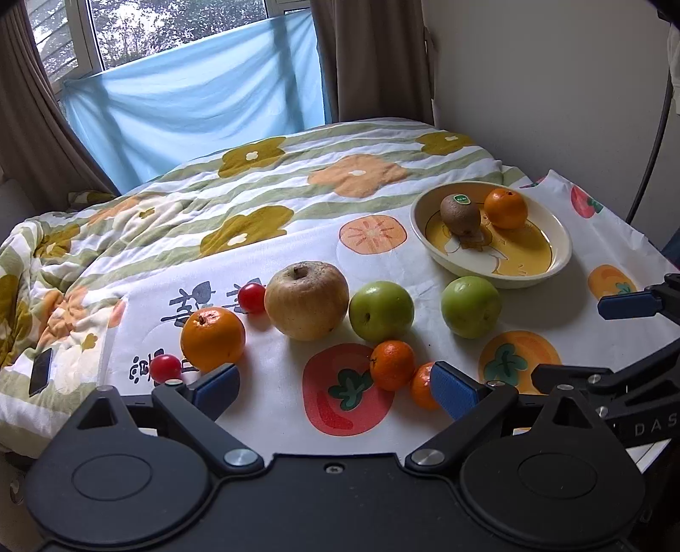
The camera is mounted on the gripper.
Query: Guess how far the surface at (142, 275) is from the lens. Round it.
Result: 71 centimeters
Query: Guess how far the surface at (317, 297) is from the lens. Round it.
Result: 25 centimeters
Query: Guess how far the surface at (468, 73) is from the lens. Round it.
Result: 97 centimeters
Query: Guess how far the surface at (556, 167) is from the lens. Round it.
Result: 79 centimeters
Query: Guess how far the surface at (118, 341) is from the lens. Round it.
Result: 31 centimeters
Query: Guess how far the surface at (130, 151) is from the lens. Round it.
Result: 124 centimeters
